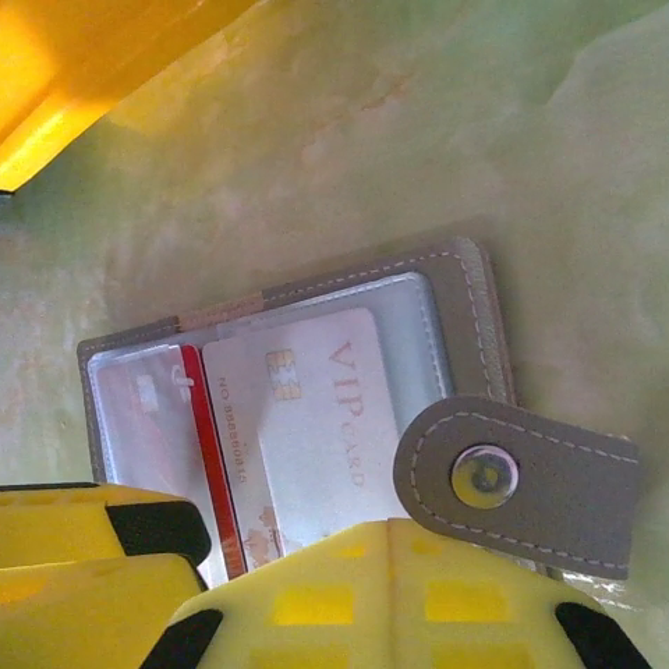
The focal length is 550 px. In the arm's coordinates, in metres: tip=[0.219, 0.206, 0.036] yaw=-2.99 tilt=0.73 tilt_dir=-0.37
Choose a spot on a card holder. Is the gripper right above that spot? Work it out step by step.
Card holder: pixel (470, 300)
Where the gripper would land: (460, 501)
Offset right in the picture ≈ 0.004 m
Offset up in the picture ≈ 0.041 m
Picture right, in the arm's axes = (cos(yaw), sin(yaw)) = (cos(-2.99), sin(-2.99)) = (-0.989, -0.151)
Picture up, in the arm's axes = (-sin(yaw), cos(yaw)) = (0.151, -0.989)
Move = offset right × picture right + offset up × picture up = 0.004 × (-0.989, -0.151) + 0.041 × (0.151, -0.989) = (0.002, -0.041) m
New position = tip + move = (0.219, 0.206) + (0.002, -0.041) = (0.221, 0.165) m
Length of the move = √(0.002² + (-0.041)²) = 0.041 m
Lined up (within 0.02 m)? 0.041 ≥ 0.02, so no
